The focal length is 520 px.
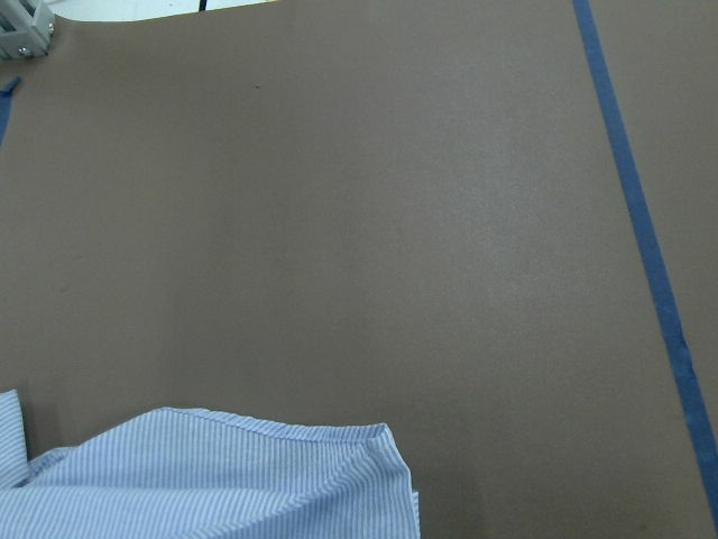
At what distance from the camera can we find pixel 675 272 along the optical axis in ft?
0.850

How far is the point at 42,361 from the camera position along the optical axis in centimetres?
28.1

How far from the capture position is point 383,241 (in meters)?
0.286

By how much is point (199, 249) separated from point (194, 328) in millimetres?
47

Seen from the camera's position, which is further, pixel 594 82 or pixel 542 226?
pixel 594 82

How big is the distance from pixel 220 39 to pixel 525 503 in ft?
1.129

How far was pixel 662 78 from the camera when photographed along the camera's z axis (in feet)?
1.006

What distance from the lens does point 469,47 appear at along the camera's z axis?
1.099ft

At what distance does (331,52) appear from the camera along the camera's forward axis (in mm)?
349

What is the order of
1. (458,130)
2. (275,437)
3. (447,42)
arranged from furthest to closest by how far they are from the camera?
(447,42) → (458,130) → (275,437)

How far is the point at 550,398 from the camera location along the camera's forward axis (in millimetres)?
243

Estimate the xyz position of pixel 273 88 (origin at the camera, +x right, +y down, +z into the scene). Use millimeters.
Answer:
(-57, -118, 342)

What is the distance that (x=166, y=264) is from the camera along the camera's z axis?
29.7 centimetres

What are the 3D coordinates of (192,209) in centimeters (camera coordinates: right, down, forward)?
(-10.1, -3.5, 31.1)

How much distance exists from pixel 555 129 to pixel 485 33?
88 millimetres

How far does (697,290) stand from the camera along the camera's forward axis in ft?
0.834

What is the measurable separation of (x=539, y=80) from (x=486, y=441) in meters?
0.216

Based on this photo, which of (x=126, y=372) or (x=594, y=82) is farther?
(x=594, y=82)

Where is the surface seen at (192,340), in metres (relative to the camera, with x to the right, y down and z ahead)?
(-0.089, 0.039, 0.276)

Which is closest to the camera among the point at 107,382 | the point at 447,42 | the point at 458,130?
the point at 107,382

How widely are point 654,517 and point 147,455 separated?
22.9 cm

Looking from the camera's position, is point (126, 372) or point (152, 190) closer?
point (126, 372)

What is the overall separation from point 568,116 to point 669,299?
0.392 ft
